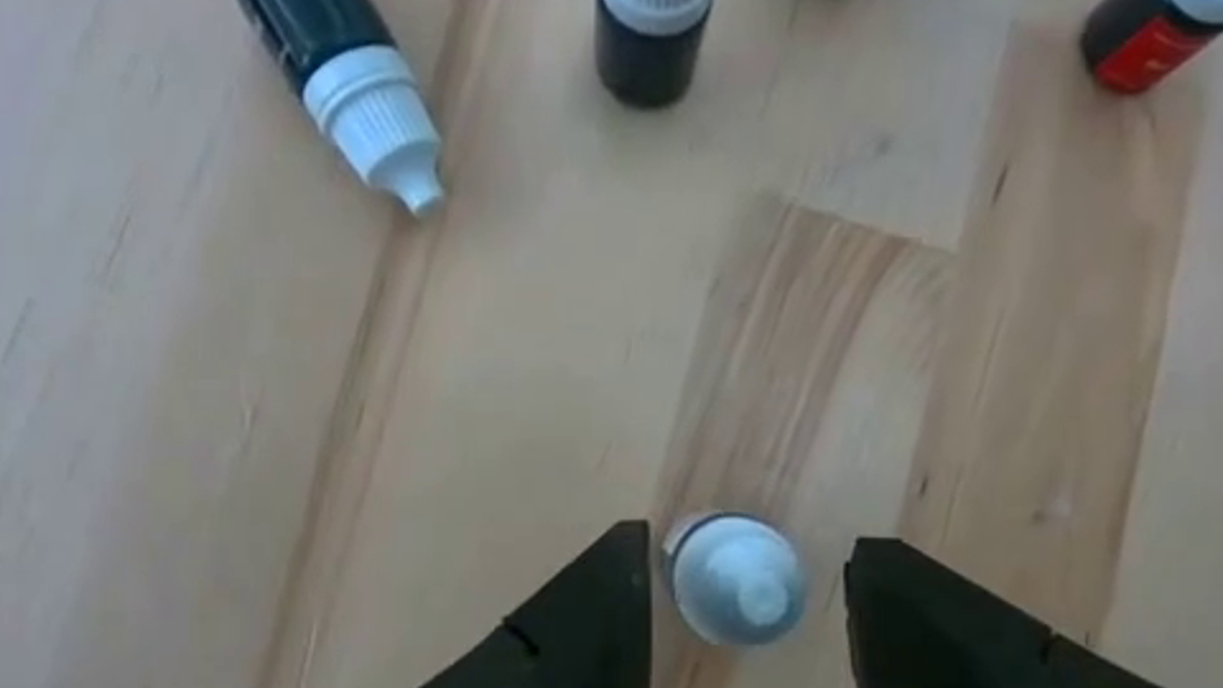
the small food coloring bottle grasp width: 1.9 centimeters
